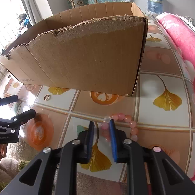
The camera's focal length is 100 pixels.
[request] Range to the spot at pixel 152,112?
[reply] 0.123 m
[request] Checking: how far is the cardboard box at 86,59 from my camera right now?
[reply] 0.098 m
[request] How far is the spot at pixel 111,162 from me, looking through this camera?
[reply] 0.101 m
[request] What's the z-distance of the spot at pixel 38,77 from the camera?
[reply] 0.160 m
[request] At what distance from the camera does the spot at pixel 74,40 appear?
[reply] 0.078 m
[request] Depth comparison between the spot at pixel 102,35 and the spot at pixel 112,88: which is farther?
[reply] the spot at pixel 112,88
